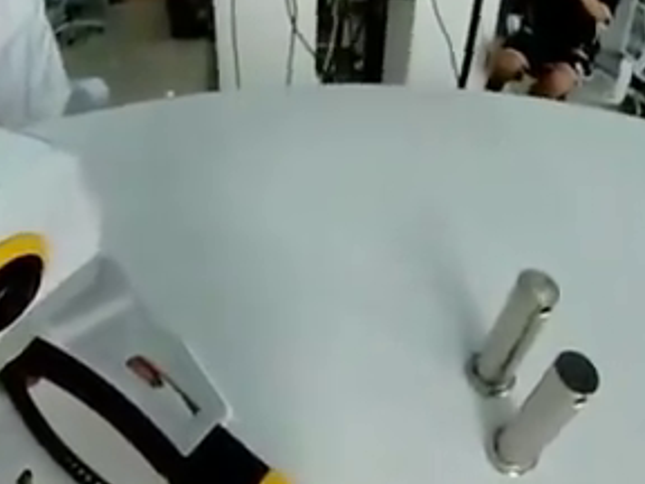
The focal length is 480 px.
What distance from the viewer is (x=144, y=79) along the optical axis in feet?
8.24

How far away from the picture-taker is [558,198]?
0.36m

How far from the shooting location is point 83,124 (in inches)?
16.57

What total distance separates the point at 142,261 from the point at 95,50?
141.11 inches

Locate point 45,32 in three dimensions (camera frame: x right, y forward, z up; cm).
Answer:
(-41.6, 61.3, 36.2)

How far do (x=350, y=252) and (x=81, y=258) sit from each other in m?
0.20

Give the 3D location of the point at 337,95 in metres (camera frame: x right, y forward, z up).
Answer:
(0.017, 0.471, 0.151)

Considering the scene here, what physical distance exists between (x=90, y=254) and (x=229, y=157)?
266mm

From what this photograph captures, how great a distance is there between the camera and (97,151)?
0.37 meters

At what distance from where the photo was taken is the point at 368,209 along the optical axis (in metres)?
0.32

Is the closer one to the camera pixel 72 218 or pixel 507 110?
pixel 72 218

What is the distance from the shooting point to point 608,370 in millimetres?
228

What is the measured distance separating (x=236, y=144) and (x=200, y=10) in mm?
3244

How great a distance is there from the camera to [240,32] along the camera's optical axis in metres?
1.77

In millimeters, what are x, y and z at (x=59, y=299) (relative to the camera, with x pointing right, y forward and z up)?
(-73, 117, -13)

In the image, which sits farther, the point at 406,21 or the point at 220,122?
the point at 406,21

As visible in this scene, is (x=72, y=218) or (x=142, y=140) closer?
(x=72, y=218)

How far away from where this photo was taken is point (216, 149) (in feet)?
1.23

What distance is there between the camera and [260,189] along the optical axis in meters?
0.33

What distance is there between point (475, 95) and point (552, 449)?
426mm

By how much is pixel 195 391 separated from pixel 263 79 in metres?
1.93

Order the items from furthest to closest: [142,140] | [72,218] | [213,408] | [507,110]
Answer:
[507,110] > [142,140] > [213,408] > [72,218]

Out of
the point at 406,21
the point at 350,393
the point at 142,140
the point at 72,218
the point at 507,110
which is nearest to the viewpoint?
the point at 72,218
